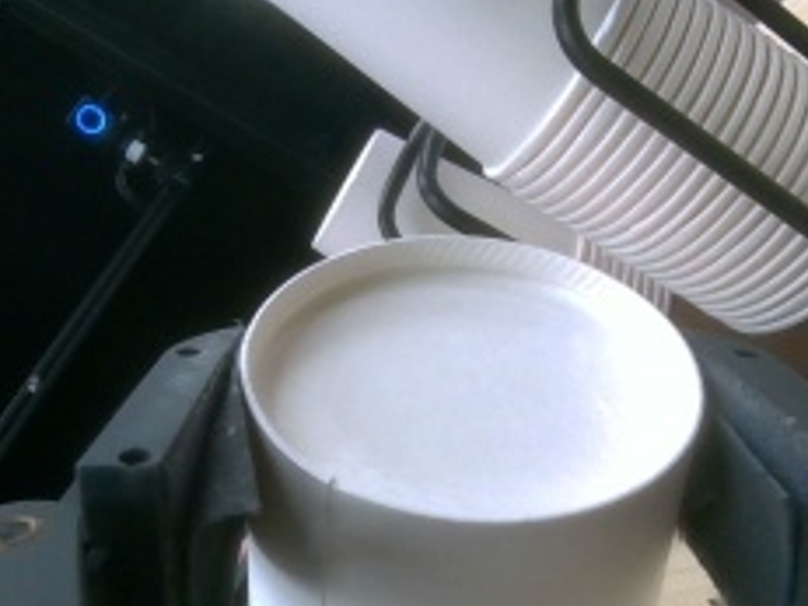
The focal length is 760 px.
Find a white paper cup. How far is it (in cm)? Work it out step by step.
Pixel: (473, 390)
Opposite edges: (264, 493), (680, 493)
Apparent span = 680 − 264 = 416 px
Actual span ≈ 4.4 cm
Distance = focal length × actual span ÷ apparent span = 760 × 4.4 ÷ 416 = 8.0 cm
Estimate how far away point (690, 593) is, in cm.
22.6
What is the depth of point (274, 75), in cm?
146.8
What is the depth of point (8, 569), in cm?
6.1
